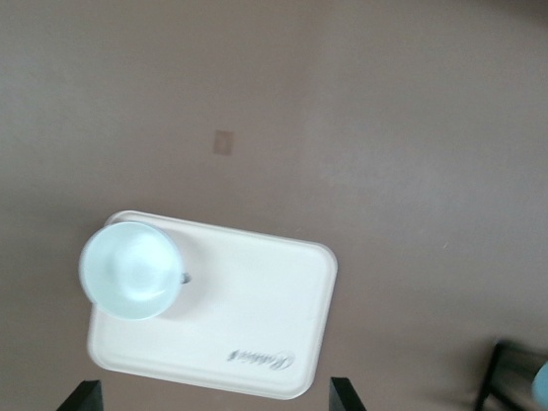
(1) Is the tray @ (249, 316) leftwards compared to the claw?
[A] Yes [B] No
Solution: [B]
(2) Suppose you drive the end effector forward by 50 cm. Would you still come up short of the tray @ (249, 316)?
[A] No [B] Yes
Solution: [A]
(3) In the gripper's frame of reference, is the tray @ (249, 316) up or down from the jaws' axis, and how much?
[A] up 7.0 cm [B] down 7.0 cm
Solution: [B]
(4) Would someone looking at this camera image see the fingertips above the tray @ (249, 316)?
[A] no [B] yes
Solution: [A]
